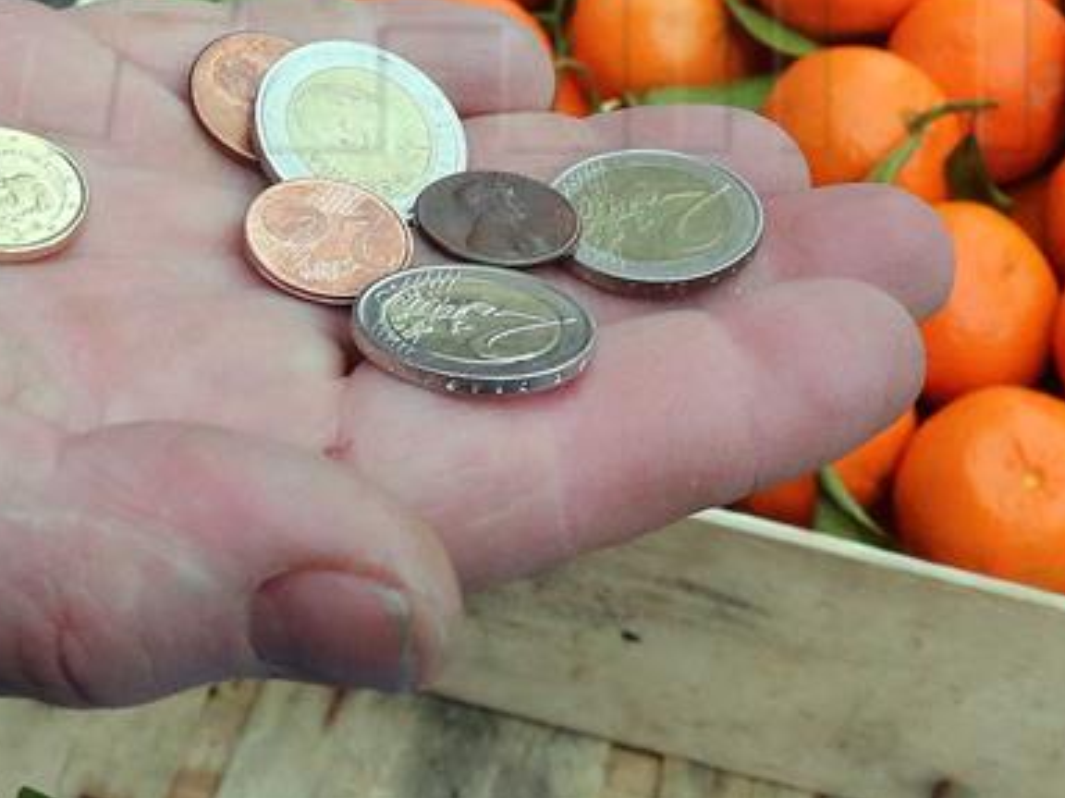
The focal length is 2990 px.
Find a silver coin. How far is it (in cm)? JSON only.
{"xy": [472, 331], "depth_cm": 31.0}
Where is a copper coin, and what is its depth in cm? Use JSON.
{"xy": [325, 239], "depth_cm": 33.5}
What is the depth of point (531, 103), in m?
0.373
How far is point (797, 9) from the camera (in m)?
0.442
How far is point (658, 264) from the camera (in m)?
0.331
